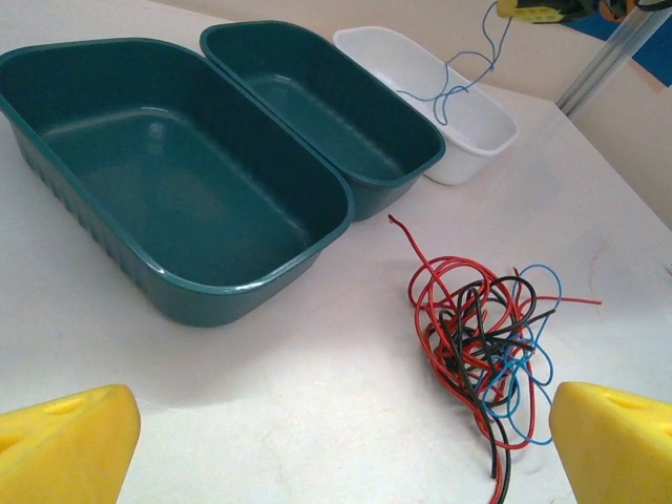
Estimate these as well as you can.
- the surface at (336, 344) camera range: 30.3 cm.
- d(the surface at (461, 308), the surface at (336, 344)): 9.7 cm.
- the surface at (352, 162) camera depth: 44.7 cm.
